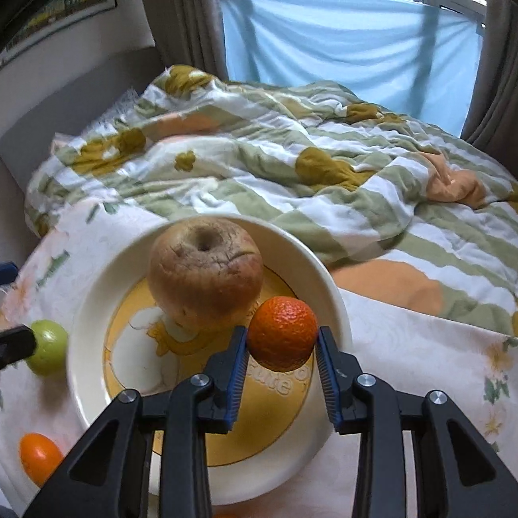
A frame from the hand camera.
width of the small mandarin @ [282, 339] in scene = 3 cm
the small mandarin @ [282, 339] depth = 10 cm
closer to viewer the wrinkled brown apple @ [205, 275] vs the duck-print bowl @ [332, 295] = The wrinkled brown apple
